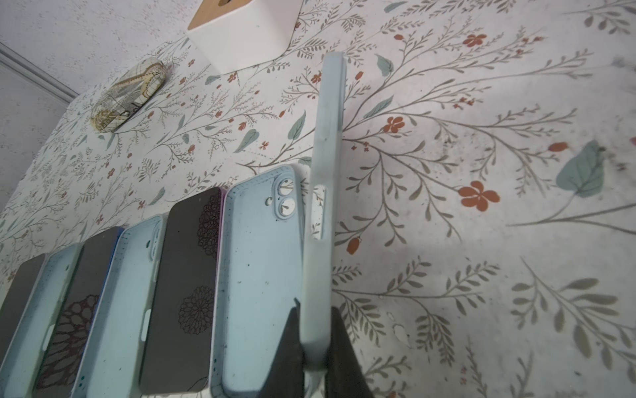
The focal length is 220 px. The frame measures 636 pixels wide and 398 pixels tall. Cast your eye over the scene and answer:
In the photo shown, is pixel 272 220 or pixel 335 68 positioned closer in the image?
pixel 335 68

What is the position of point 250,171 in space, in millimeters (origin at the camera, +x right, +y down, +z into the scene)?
(-65, -20, 220)

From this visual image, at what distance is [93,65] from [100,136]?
322 mm

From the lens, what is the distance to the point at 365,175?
0.550 feet

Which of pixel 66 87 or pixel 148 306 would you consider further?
pixel 66 87

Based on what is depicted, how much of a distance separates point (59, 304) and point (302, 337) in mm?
335

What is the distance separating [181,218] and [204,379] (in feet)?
0.422

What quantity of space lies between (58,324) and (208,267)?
0.661ft

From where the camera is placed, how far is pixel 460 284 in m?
0.119

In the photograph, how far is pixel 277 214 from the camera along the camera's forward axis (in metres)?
0.185

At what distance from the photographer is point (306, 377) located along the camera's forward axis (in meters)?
0.073

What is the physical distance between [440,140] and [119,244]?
32.6cm

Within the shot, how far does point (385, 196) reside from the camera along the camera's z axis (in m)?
0.155

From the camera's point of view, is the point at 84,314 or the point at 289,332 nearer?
the point at 289,332

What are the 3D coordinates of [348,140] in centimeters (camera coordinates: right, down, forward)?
(2.7, -4.2, 18.7)

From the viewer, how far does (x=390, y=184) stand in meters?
0.157

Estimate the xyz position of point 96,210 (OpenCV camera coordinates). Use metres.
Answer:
(-0.310, 0.022, 0.313)

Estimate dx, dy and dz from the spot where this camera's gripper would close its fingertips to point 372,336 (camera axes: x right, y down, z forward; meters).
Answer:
(0.033, 0.025, 0.031)

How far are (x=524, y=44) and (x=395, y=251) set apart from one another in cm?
16.8

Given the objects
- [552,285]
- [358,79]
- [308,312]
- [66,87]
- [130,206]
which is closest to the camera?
[308,312]

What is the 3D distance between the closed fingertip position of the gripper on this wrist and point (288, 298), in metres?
0.064

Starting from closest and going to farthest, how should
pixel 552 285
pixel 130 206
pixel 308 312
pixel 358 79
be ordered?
pixel 308 312
pixel 552 285
pixel 358 79
pixel 130 206

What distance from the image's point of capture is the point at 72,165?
419 mm

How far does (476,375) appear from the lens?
103 mm

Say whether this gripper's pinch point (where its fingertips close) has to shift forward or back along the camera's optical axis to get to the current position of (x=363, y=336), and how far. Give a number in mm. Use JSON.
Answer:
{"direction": "forward", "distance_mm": 33}

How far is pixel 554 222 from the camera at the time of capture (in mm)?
114

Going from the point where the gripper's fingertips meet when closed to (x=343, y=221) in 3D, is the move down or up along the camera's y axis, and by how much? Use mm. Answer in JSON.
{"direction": "up", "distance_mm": 32}
